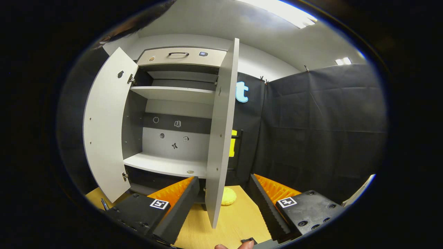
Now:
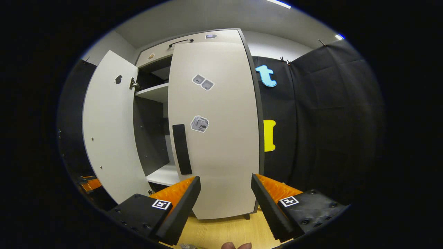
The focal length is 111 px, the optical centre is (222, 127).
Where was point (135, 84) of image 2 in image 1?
[132, 80]
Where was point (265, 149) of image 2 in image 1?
[229, 154]
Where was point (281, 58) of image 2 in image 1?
[261, 77]
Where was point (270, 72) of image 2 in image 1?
[246, 89]
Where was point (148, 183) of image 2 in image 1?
[124, 166]
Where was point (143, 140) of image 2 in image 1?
[127, 128]
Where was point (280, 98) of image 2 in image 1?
[247, 113]
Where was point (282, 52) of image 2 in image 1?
[266, 70]
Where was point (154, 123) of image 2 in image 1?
[137, 116]
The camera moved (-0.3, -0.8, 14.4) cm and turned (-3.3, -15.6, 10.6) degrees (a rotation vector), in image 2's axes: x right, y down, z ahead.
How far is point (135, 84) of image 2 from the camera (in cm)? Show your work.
In image 1: (132, 80)
Lens distortion: too large to triangulate
Estimated depth ~ 35.2 cm
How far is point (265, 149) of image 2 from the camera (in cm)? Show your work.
In image 1: (229, 154)
Lens distortion: too large to triangulate
Estimated depth ~ 94.3 cm
